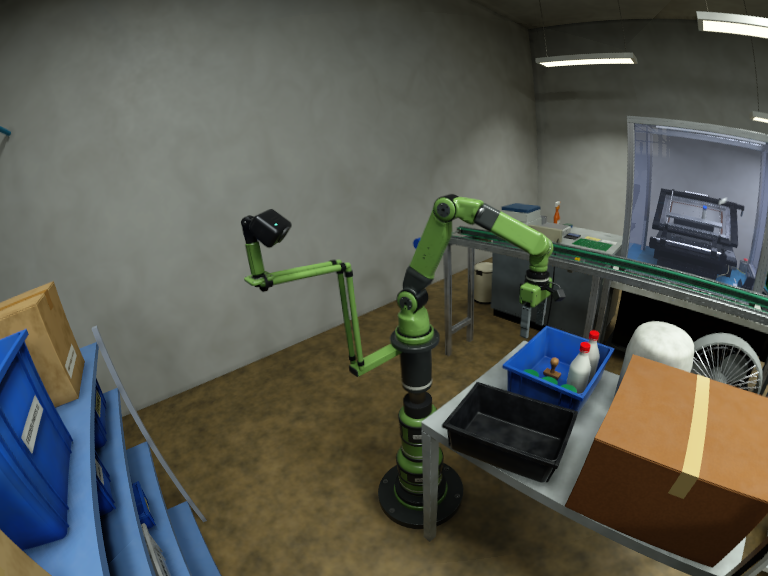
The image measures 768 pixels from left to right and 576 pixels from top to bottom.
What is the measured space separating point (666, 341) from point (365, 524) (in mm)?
1455

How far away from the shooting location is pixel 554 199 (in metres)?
5.205

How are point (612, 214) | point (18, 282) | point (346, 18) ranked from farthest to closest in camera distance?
point (612, 214) → point (346, 18) → point (18, 282)

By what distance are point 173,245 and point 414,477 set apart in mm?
2124

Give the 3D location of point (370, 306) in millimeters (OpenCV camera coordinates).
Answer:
(-136, 186, 3545)

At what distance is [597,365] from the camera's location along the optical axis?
107.8 cm

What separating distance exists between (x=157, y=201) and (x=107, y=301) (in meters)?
0.783

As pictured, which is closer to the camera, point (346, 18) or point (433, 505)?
point (433, 505)

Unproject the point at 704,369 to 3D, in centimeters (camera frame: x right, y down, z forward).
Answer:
(119.9, 30.5, 90.8)

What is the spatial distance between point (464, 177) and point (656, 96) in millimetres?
3158

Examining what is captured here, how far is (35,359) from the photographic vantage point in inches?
22.12

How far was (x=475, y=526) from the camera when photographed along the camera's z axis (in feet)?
4.364

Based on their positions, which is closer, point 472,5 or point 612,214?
point 472,5

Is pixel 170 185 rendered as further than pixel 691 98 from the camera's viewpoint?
No

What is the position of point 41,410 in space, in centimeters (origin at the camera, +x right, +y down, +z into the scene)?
(-65.3, 23.4, 41.6)

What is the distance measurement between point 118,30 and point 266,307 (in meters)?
2.470

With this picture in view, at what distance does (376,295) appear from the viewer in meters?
3.563

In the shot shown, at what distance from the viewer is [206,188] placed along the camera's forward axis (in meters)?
2.235

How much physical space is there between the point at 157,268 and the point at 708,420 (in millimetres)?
2855

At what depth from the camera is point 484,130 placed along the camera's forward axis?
410.3 centimetres

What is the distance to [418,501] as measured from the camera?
1.402 metres

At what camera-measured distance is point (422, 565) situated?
117.6cm

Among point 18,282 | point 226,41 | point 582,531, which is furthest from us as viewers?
point 226,41
